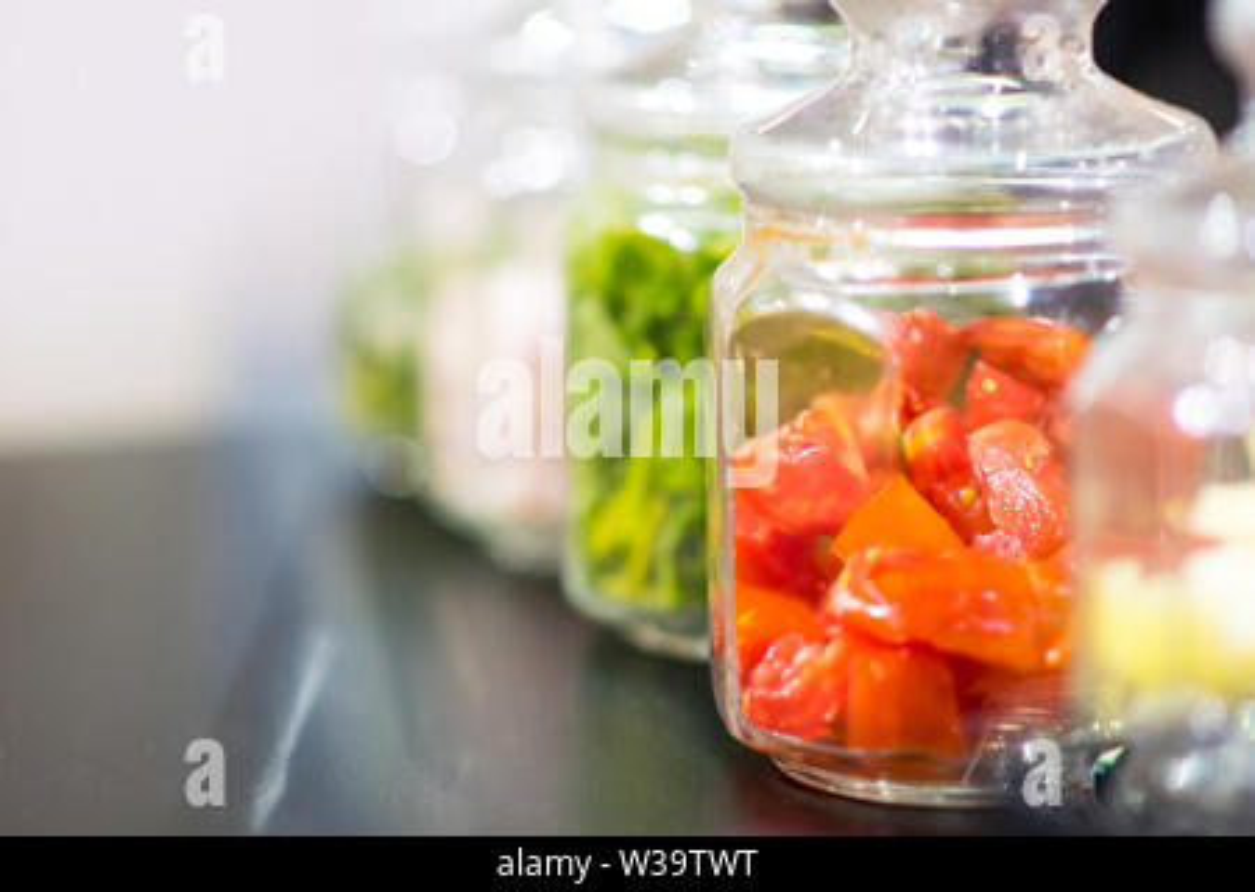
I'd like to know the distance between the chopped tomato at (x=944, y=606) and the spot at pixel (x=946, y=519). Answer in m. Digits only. 0.026
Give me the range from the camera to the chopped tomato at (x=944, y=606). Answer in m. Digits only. 0.601
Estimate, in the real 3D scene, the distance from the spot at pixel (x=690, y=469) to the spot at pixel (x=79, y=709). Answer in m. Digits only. 0.153
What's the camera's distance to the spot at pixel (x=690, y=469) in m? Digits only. 0.719
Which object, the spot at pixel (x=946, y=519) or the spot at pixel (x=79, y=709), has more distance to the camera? spot at pixel (x=79, y=709)
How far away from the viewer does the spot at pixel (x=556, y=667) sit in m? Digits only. 0.757
